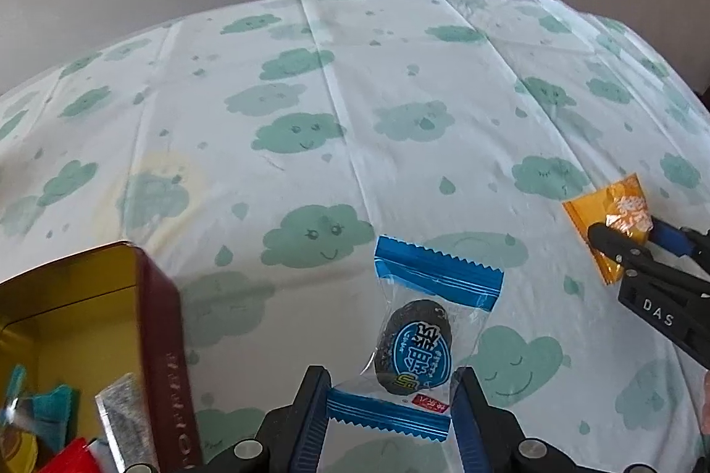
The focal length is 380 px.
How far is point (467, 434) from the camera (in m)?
0.091
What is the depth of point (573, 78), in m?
0.334
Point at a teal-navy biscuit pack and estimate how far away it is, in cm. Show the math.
Location: (440, 297)
Endpoints: (387, 429), (443, 253)
Size in the image = √((443 − 387)² + (429 − 253)²) = 185 px
Actual size ≈ 5.9 cm
Distance from the camera = focal length × actual size ÷ size in the image = 380 × 5.9 ÷ 185 = 12.1 cm
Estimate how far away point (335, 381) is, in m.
0.189
